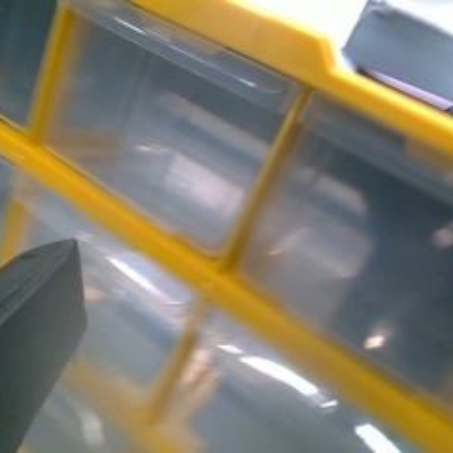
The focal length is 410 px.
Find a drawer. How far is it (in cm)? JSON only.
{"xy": [168, 116], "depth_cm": 17.4}
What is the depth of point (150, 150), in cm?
18.1
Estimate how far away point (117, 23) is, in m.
0.17
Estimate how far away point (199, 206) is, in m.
0.18
